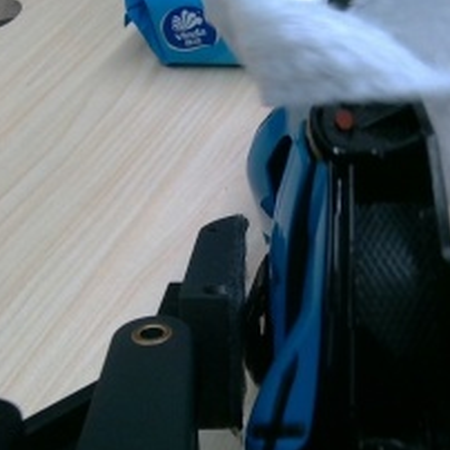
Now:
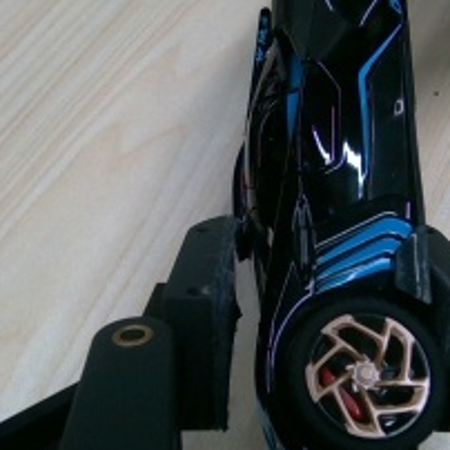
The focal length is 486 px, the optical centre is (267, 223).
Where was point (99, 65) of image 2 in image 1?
[63, 343]
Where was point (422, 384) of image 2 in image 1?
out of view
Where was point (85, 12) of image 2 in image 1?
[54, 287]
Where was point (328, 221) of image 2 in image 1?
moved
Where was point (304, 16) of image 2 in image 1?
moved
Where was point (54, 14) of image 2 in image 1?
[27, 290]
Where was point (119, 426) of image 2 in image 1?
on the gripper
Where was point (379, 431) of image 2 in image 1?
out of view
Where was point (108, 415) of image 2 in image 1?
on the gripper
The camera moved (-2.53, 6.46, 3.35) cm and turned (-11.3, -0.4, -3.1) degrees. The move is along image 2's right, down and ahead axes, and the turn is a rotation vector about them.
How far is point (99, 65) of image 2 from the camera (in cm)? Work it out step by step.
In image 1: (63, 343)
Lens distortion: small
Corrected for the turn = (63, 343) rotated by (11.3, 0.4, 3.1) degrees = (69, 234)
Parallax in y = 234 - 65 = 169 px
Pixels from centre = 234 - 223 = 11 px
Depth = (focal length · move down - pixels from centre · move ahead) / parallax = (486 · 6.46 - 11 · 3.35) / 169 = (3139.56 - 36.85) / 169 = 3102.71 / 169 = 18.4 cm
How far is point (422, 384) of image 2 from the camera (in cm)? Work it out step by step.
In image 1: out of view, so can't triangulate
Depth by eye ≈ 7.0 cm
